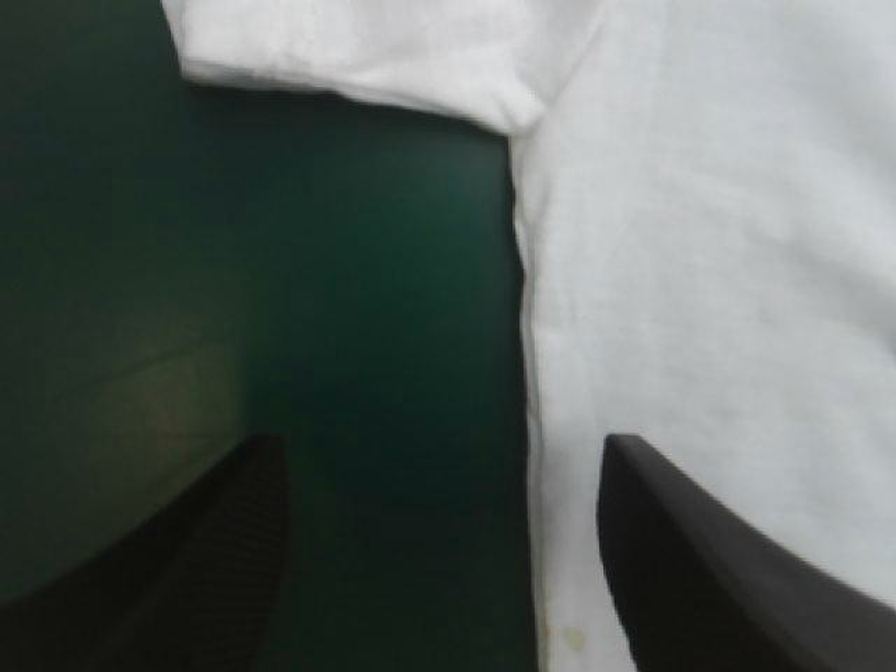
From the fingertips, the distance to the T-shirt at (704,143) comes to 80 millimeters.
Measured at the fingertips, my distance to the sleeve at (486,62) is 78 millimeters.
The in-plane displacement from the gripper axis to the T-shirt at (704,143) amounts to 49 millimeters to the right and 53 millimeters up.
